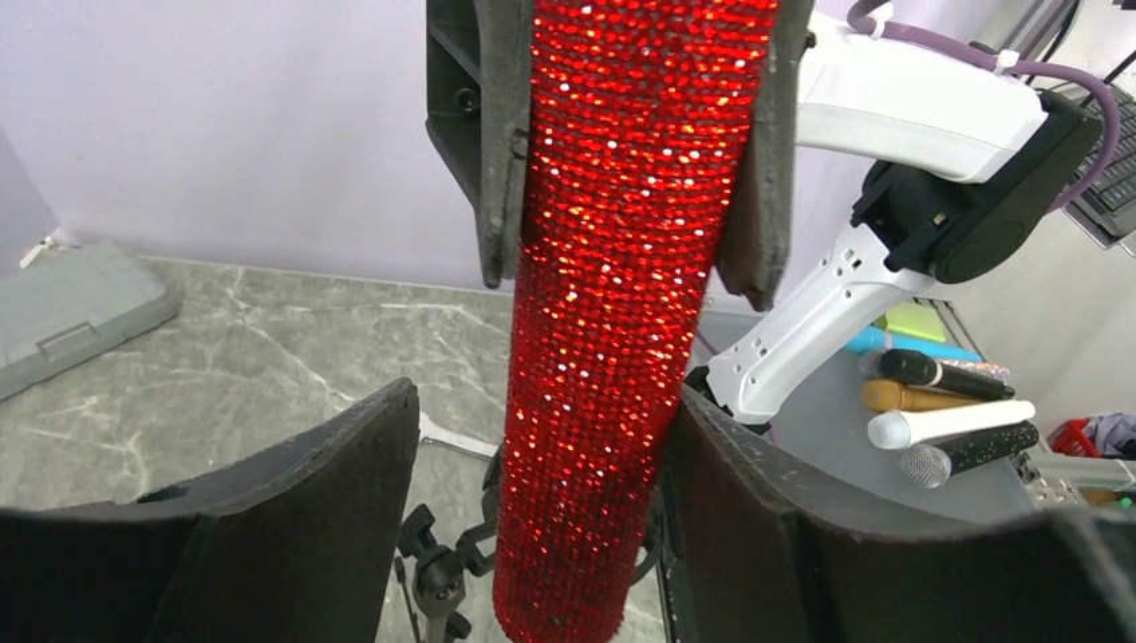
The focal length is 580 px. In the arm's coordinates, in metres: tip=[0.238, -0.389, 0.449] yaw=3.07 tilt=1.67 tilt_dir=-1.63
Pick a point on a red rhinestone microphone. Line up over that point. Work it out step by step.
Red rhinestone microphone: at (645, 63)
Where the gripper would land: below the picture
Offset right in the picture ≈ 0.002 m
Offset up in the picture ≈ -0.010 m, ignoring height (the point only appears above the landing spot because of the viewpoint)
Picture right, in the arm's axes = (cos(yaw), sin(yaw)) = (cos(3.07), sin(3.07)) = (-0.997, 0.072)
Picture up, in the arm's axes = (-sin(yaw), cos(yaw)) = (-0.072, -0.997)
Move = offset right × picture right + offset up × picture up = 0.002 × (-0.997, 0.072) + (-0.010) × (-0.072, -0.997) = (-0.001, 0.010) m
Target = tip + move = (0.238, -0.389) + (-0.001, 0.010) = (0.237, -0.379) m
Length of the move = √((-0.001)² + 0.010²) = 0.010 m
Lined up to begin with (within 0.02 m)? 0.010 < 0.02, so yes
